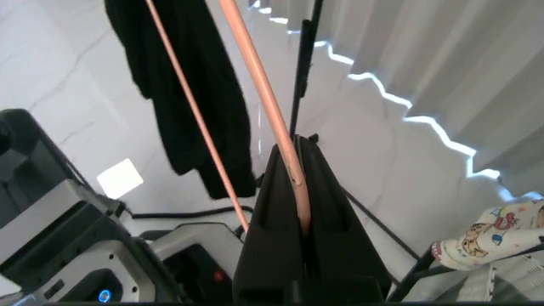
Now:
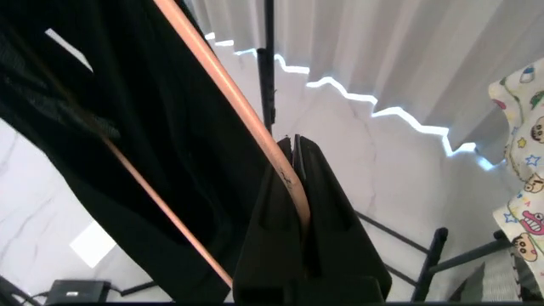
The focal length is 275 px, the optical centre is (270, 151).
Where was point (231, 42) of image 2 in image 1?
[285, 20]
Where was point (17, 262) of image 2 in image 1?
hidden
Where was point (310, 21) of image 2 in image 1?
[366, 13]
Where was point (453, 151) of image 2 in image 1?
[474, 173]
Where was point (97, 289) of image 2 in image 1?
[114, 206]
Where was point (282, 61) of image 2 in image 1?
[330, 48]
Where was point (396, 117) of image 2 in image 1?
[427, 126]
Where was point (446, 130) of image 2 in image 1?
[473, 151]
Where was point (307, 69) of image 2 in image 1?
[351, 60]
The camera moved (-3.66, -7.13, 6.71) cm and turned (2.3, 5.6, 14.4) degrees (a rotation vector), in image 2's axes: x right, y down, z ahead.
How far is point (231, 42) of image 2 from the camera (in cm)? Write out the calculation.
In image 1: (285, 20)
Lens distortion: small
Corrected for the turn = (285, 20) rotated by (-2.3, -5.6, -14.4) degrees = (227, 36)
Disparity in y = 36 − 42 = -6 px, too small to triangulate
Estimated depth ≈ 181.1 cm
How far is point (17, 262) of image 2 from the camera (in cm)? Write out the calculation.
In image 1: hidden, so can't triangulate
Estimated depth ≈ 114.6 cm
